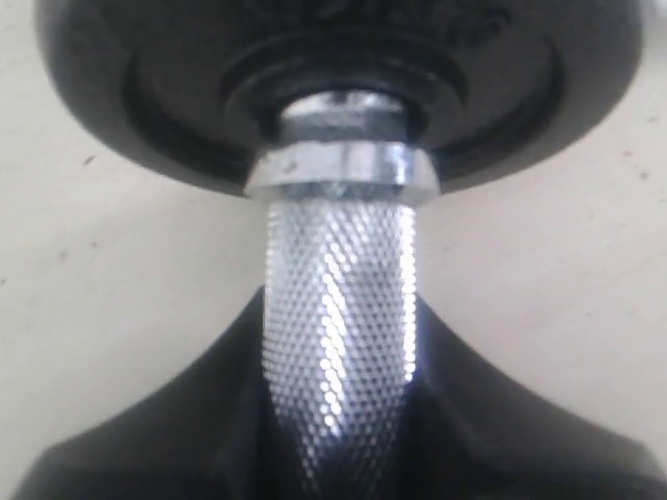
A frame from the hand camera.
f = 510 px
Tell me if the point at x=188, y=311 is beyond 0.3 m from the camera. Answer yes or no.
no
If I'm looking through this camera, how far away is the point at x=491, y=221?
About 13.9 cm.
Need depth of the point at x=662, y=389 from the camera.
Approximately 13.1 cm.
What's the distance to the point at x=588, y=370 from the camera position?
13.3 cm or so.
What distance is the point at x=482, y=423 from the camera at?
The point at x=482, y=423 sits about 7.1 cm away.
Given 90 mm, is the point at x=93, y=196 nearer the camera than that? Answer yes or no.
no
